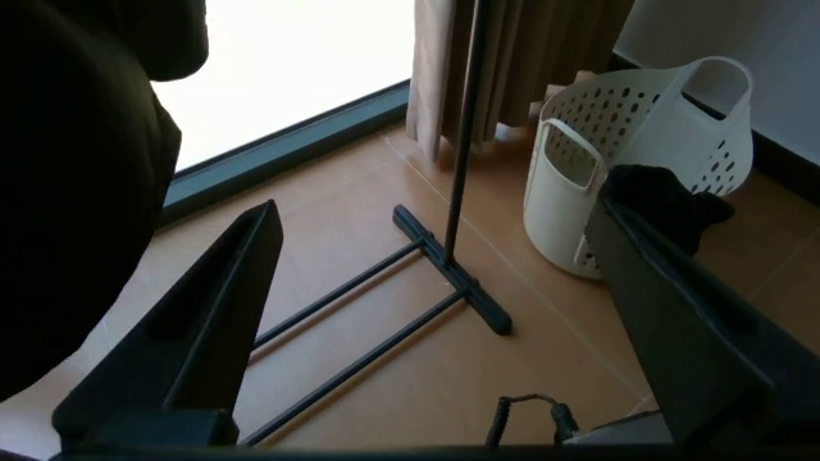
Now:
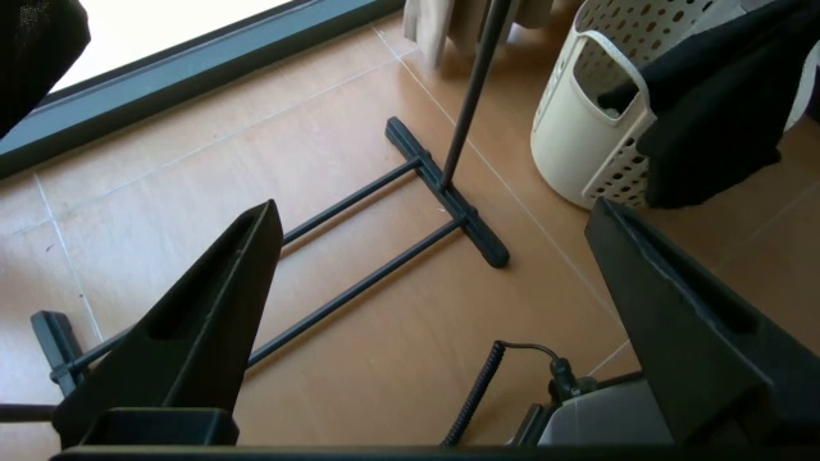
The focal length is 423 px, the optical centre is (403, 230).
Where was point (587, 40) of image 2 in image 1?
[550, 126]
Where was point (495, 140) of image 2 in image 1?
[491, 220]
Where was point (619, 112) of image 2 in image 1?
[587, 181]
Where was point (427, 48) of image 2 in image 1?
[425, 143]
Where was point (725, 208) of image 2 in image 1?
[716, 269]
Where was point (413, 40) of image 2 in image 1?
[414, 139]
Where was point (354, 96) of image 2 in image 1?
[364, 190]
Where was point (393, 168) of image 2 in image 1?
[400, 248]
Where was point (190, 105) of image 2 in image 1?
[223, 204]
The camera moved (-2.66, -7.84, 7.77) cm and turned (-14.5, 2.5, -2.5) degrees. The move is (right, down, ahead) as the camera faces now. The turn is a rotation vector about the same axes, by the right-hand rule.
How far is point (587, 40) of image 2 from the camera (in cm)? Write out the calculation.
In image 1: (550, 126)
Lens distortion: small
Without the rotation = (550, 126) rotated by (14.5, -2.5, 2.5) degrees = (550, 12)
Parallax in x = 550 - 587 = -37 px
Pixels from centre = 550 - 403 = 147 px
Depth = (focal length * move right - pixels from centre * move ahead) / parallax = (423 * (-2.66) - 147 * 7.77) / (-37) = (-1125.18 - 1142.19) / (-37) = -2267.37 / (-37) = 61.3 cm
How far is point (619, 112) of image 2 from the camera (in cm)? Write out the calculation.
In image 1: (587, 181)
Lens distortion: small
Without the rotation = (587, 181) rotated by (14.5, -2.5, 2.5) degrees = (580, 77)
Parallax in x = 580 - 619 = -39 px
Pixels from centre = 580 - 403 = 177 px
Depth = (focal length * move right - pixels from centre * move ahead) / parallax = (423 * (-2.66) - 177 * 7.77) / (-39) = (-1125.18 - 1375.29) / (-39) = -2500.47 / (-39) = 64.1 cm
